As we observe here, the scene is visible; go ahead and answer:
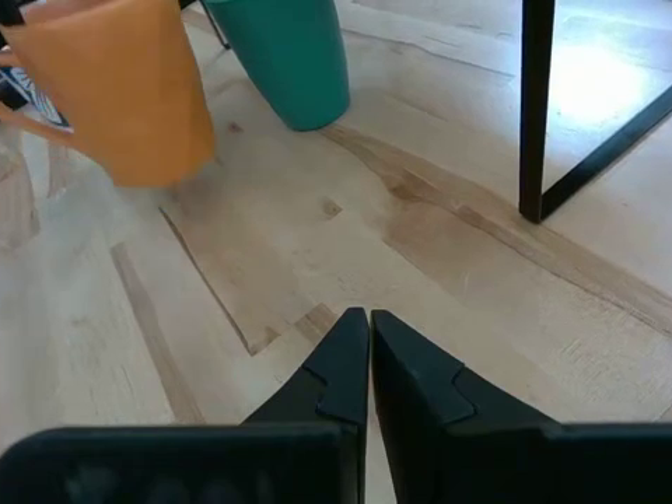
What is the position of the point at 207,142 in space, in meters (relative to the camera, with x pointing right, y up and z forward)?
(-0.083, 0.071, 0.295)

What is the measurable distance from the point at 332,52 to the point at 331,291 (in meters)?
0.162

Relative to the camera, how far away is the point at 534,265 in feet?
0.671

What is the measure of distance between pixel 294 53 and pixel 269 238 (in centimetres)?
11.5

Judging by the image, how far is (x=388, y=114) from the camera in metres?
0.314

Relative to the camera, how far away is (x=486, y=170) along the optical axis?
25.1 centimetres

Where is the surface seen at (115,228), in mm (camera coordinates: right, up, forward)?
(-162, 17, 333)

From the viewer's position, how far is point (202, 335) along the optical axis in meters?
0.241

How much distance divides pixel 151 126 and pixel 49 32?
0.211 ft

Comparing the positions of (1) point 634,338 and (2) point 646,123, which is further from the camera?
(2) point 646,123

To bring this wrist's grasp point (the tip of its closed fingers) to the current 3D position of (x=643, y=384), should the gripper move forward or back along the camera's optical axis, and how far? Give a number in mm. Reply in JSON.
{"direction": "forward", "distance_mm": 52}

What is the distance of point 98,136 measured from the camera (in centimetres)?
26.1

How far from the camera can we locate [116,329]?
265 mm

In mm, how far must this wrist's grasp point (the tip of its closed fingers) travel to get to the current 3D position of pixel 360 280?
122

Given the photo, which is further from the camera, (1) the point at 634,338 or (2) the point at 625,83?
(2) the point at 625,83

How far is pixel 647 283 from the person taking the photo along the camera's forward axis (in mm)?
183

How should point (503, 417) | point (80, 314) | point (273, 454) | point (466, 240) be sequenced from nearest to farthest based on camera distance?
1. point (273, 454)
2. point (503, 417)
3. point (466, 240)
4. point (80, 314)

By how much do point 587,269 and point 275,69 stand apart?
0.693ft

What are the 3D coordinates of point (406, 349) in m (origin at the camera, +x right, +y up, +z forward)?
(0.013, -0.018, 0.084)

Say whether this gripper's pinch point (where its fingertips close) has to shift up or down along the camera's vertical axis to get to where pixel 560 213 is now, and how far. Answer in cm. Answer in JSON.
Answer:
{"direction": "up", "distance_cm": 3.7}

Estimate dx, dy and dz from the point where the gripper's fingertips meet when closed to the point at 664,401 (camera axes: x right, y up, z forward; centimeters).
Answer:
(10.3, -3.3, 4.6)

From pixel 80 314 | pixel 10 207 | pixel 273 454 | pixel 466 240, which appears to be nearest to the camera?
pixel 273 454

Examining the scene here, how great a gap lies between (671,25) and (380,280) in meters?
0.243

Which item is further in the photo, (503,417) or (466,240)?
(466,240)

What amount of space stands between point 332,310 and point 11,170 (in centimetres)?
42.3

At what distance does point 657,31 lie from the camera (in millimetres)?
278

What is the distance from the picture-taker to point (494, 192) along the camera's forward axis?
0.239 metres
